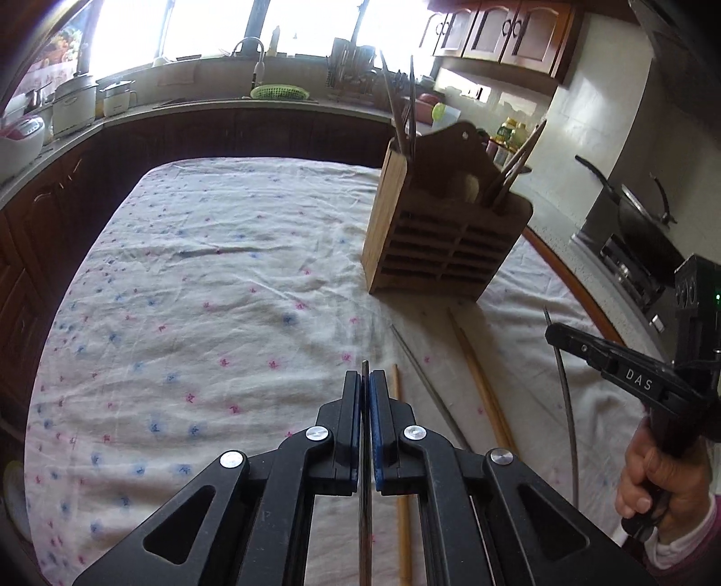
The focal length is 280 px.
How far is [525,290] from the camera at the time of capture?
0.36m

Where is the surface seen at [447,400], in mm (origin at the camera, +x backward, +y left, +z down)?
(-215, -69, 77)

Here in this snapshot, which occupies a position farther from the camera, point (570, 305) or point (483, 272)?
point (570, 305)

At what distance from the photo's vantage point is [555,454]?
19.3cm

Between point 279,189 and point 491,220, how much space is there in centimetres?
31.8

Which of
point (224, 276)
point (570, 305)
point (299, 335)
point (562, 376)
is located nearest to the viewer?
point (299, 335)

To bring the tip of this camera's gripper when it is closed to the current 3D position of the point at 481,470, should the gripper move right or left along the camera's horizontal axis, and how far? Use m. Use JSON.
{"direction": "right", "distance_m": 0.031}

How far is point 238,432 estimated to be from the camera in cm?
15.6

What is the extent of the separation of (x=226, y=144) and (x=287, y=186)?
91.2 centimetres

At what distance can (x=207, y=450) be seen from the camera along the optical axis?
0.14 m

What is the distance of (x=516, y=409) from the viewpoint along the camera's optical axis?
222 mm

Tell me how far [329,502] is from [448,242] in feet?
0.77

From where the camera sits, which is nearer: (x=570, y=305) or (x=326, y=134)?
(x=570, y=305)

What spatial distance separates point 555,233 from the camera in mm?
489

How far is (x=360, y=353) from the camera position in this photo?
227mm

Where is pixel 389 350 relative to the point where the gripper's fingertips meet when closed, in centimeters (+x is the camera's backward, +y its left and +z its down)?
(-10.6, -2.1, 0.1)

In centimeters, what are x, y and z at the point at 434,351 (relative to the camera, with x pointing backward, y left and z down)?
(-24.9, -6.4, 4.0)

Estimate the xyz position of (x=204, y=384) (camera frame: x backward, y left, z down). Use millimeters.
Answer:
(-171, 115, 55)

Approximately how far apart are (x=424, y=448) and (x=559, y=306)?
0.43 metres

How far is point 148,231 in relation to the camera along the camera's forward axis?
0.26 metres

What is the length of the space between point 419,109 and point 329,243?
1495 mm

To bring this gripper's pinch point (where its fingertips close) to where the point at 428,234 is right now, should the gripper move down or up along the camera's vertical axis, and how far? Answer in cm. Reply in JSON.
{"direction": "up", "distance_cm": 10.0}

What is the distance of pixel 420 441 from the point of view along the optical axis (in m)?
0.07

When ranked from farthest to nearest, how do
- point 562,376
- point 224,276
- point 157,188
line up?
point 157,188
point 562,376
point 224,276

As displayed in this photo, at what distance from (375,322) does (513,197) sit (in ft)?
0.64

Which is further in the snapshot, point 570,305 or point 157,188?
point 570,305

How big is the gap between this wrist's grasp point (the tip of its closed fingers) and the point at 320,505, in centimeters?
9.1
